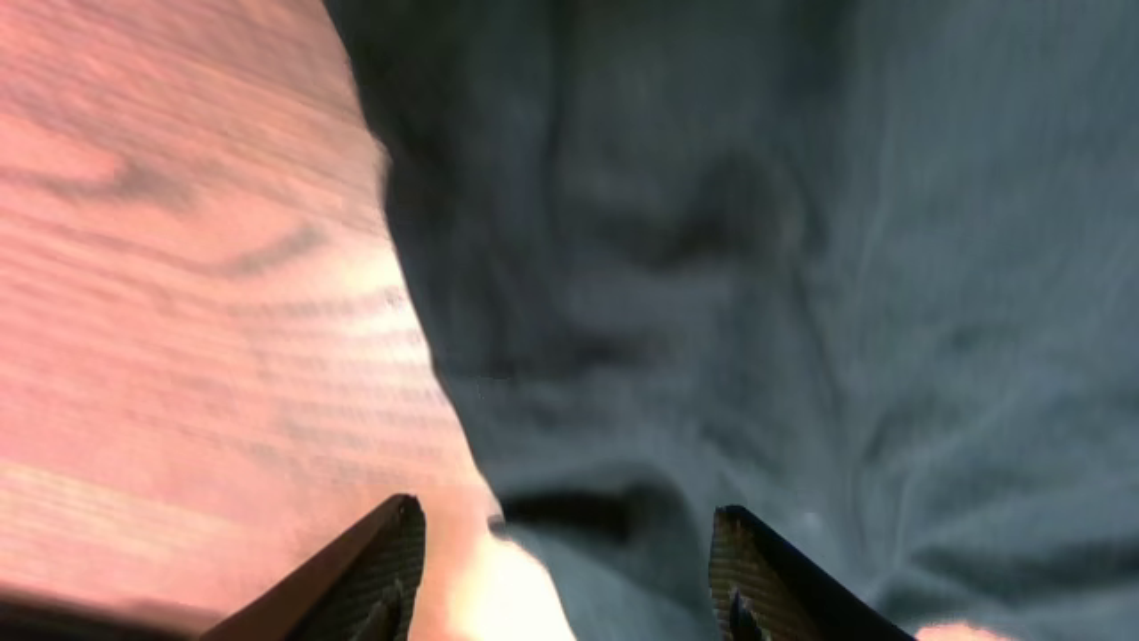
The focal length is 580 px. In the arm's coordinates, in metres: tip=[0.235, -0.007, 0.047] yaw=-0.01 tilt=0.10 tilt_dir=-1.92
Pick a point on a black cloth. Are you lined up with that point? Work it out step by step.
Black cloth: at (766, 216)
Going straight down, the gripper lands at: (576, 332)
Offset right in the image ≈ 0.042 m
Offset up in the image ≈ 0.031 m
Image right, in the arm's axes = (cos(yaw), sin(yaw)) = (cos(-0.01), sin(-0.01)) = (1.000, -0.010)
Image up, in the arm's axes = (-sin(yaw), cos(yaw)) = (0.010, 1.000)
Move = offset right × image right + offset up × image up = 0.042 × (1.000, -0.010) + 0.031 × (0.010, 1.000) = (0.042, 0.031) m
Target = tip + move = (0.235, -0.007) + (0.042, 0.031) = (0.277, 0.024) m
Distance to move = √(0.042² + 0.031²) = 0.052 m
Lined up (within 0.02 m)? 0.052 ≥ 0.02, so no
